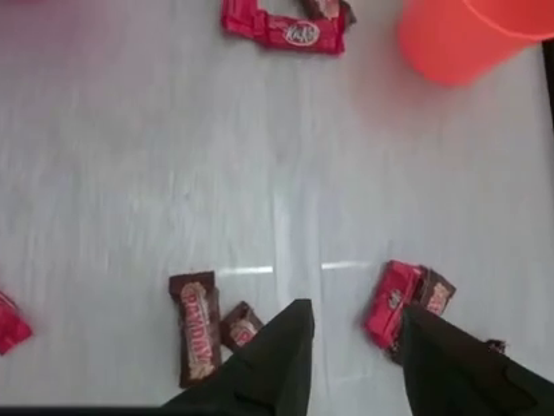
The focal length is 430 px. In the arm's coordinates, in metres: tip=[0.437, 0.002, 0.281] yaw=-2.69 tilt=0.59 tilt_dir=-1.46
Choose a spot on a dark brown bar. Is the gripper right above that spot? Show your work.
Dark brown bar: pixel (196, 327)
Going straight down, the gripper lands at: (259, 321)
Gap right in the image ≈ -0.052 m
Gap up in the image ≈ -0.005 m
Image right, in the arm's axes = (cos(yaw), sin(yaw)) = (cos(-2.69), sin(-2.69)) = (-0.900, -0.436)
Image up, in the arm's axes = (-sin(yaw), cos(yaw)) = (0.436, -0.900)
Move = gap right * image right + gap up * image up = -0.052 * (-0.900, -0.436) + (-0.005) * (0.436, -0.900) = (0.045, 0.027) m
Target = tip + move = (0.437, 0.002) + (0.045, 0.027) = (0.482, 0.029) m
Distance to move = sqrt(0.045^2 + 0.027^2) = 0.052 m
Lined up (within 0.02 m)? 0.052 >= 0.02, so no
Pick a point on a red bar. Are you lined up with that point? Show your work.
Red bar: pixel (392, 302)
Going straight down, the gripper lands at: (259, 321)
Gap right in the image ≈ 0.120 m
Gap up in the image ≈ 0.018 m
Image right, in the arm's axes = (cos(yaw), sin(yaw)) = (cos(-2.69), sin(-2.69)) = (-0.900, -0.436)
Image up, in the arm's axes = (-sin(yaw), cos(yaw)) = (0.436, -0.900)
Move = gap right * image right + gap up * image up = 0.120 * (-0.900, -0.436) + 0.018 * (0.436, -0.900) = (-0.100, -0.069) m
Target = tip + move = (0.437, 0.002) + (-0.100, -0.069) = (0.337, -0.067) m
Distance to move = sqrt((-0.100)^2 + (-0.069)^2) = 0.121 m
Lined up (within 0.02 m)? 0.121 >= 0.02, so no
